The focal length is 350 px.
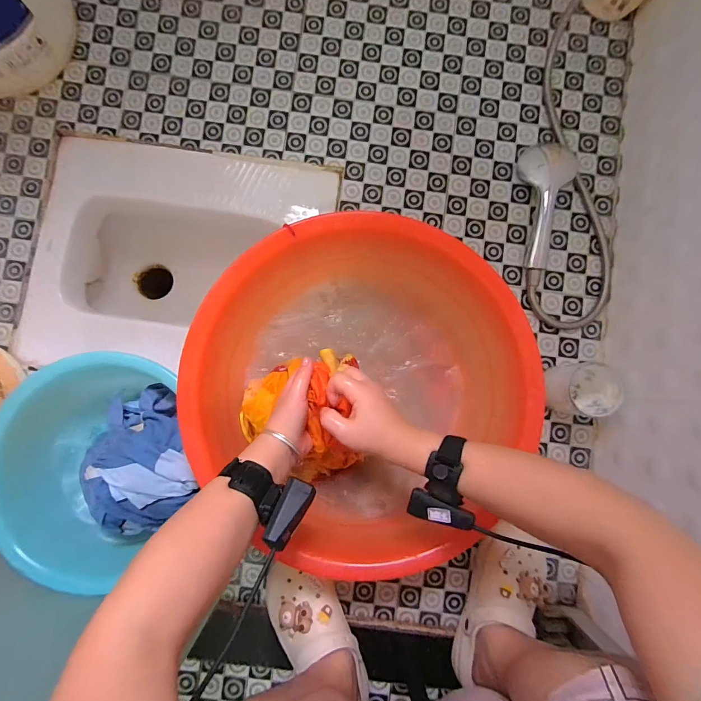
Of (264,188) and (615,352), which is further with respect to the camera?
(264,188)

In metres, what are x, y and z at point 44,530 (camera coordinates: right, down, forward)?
(-0.449, 0.264, 0.498)

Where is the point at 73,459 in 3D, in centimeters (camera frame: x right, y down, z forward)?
(-44.7, 17.7, 55.2)

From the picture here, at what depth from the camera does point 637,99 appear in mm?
570

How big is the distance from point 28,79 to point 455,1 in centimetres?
74.5

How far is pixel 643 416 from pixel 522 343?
20.5 centimetres

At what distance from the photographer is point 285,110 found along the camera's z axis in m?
0.613

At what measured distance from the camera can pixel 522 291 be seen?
1.946 feet

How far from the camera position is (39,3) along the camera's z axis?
547mm

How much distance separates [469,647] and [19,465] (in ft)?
2.227

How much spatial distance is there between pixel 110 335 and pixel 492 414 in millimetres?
618

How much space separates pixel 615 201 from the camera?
1.918 ft

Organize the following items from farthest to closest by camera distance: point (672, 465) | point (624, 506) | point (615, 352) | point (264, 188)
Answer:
1. point (264, 188)
2. point (615, 352)
3. point (672, 465)
4. point (624, 506)

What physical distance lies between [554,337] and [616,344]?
0.085 meters

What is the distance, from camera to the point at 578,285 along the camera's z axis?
0.590 m

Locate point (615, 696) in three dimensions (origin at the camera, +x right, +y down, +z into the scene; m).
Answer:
(0.177, 0.232, 0.226)

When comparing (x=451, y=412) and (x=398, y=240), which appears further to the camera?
(x=451, y=412)

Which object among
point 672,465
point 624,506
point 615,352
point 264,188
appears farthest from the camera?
point 264,188

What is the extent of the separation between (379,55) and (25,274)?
71.4 centimetres

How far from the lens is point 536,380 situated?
1.455ft

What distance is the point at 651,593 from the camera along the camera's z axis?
22.6 centimetres

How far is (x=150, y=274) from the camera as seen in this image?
2.440 ft

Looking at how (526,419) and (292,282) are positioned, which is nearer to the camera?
(526,419)
